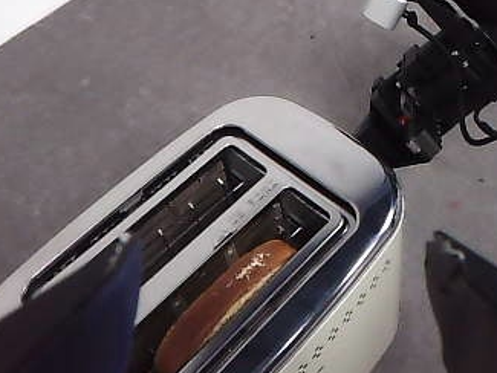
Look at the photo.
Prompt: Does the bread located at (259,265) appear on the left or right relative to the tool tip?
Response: left

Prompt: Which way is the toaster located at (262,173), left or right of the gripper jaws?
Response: left

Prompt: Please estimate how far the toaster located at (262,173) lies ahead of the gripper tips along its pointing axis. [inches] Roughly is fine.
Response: about 11 in

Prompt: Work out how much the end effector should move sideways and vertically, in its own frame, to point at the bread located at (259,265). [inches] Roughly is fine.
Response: left 1 in, then down 6 in

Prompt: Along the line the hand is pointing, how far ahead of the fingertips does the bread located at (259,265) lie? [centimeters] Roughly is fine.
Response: about 22 cm

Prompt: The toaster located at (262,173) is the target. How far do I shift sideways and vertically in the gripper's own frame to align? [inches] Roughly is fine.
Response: left 1 in, then down 5 in

